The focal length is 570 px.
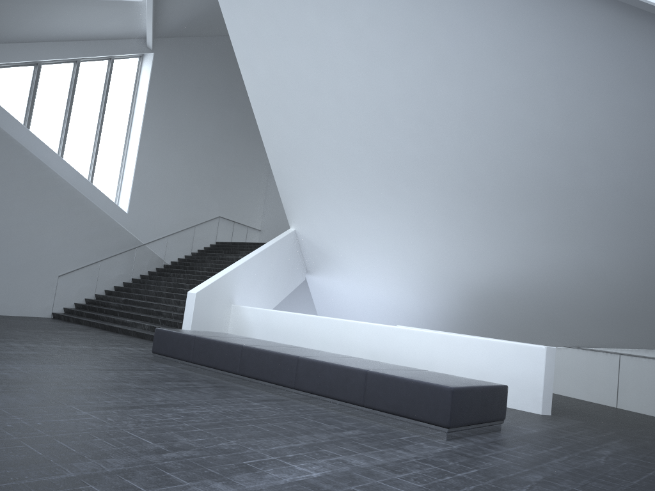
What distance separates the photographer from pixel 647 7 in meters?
6.83

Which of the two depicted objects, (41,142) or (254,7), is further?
(41,142)

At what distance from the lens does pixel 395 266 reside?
1567 cm

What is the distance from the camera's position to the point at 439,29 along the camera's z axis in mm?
9486

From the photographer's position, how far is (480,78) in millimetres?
9585

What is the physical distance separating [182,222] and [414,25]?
14.7m

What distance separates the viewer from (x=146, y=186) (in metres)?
20.4

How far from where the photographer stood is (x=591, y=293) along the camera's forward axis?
36.8 feet

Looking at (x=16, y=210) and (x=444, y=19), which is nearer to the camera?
(x=444, y=19)

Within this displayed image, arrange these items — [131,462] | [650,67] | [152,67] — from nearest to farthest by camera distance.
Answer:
[131,462] → [650,67] → [152,67]

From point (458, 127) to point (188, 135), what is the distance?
1417 centimetres

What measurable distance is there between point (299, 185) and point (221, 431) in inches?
455

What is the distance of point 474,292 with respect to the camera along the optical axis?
1391 centimetres

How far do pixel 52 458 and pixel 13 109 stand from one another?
15.3 metres

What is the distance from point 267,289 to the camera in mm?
16621

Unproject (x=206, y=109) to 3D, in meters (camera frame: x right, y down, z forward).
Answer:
(-4.94, -5.54, 23.12)

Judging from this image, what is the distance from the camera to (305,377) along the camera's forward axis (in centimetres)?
746

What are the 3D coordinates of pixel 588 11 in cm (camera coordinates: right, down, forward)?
(353, -317, 767)

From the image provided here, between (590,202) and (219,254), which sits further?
(219,254)

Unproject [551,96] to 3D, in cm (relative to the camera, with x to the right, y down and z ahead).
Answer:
(352, -234, 891)

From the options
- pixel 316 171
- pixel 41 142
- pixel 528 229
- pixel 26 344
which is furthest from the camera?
pixel 41 142

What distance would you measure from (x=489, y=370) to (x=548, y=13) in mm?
5715

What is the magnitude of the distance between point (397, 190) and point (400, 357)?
415cm
